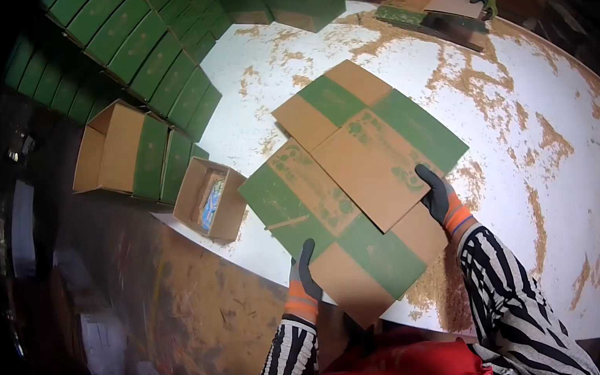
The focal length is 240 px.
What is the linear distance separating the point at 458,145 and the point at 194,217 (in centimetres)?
72.2

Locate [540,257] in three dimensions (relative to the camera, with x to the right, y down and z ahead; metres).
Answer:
(0.649, 0.199, 0.388)

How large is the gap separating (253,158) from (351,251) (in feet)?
1.29

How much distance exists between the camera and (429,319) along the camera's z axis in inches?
17.82

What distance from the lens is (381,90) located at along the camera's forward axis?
554 mm

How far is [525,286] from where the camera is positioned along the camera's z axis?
212 millimetres

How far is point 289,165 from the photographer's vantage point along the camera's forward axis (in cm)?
56.7

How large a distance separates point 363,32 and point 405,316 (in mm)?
941

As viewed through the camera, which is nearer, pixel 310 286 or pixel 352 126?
pixel 310 286

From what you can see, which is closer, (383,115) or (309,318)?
(309,318)

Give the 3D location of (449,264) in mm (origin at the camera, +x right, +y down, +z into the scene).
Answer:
(341, 183, 460)

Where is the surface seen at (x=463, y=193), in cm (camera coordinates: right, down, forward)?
(40.9, 1.3, 50.5)

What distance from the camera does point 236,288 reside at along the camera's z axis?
1.48 metres

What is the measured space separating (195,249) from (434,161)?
67.48 inches

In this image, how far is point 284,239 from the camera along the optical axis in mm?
522

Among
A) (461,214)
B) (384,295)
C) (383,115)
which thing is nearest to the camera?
(461,214)

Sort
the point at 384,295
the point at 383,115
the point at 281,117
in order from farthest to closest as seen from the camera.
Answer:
the point at 281,117
the point at 383,115
the point at 384,295

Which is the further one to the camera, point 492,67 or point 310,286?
point 492,67

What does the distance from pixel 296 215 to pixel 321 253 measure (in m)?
0.10

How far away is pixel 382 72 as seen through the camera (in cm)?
66.9

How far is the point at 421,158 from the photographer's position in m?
0.47

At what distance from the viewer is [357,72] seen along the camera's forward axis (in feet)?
1.99

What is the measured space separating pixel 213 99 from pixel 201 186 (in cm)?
33.2
